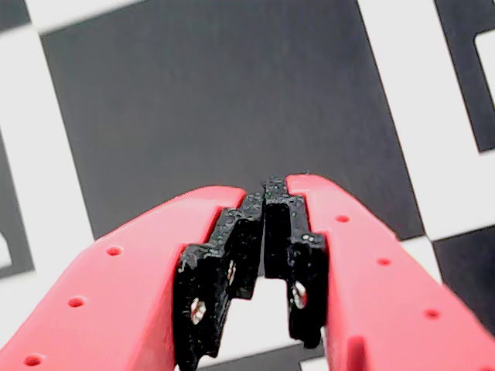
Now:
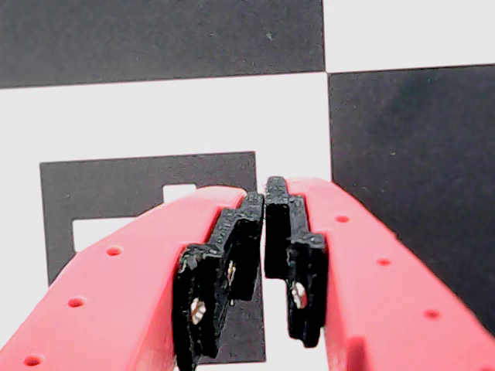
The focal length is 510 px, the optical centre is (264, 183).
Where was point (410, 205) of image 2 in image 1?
moved
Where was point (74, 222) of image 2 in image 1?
out of view
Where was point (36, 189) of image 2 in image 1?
out of view
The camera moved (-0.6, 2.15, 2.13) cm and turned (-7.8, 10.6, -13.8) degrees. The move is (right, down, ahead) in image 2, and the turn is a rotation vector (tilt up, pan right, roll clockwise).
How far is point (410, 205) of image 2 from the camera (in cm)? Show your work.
Same point in image 1: it moved, so can't triangulate
Estimated depth ≈ 8.3 cm
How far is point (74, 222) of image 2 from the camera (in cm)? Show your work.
Same point in image 1: out of view, so can't triangulate
Estimated depth ≈ 8.4 cm
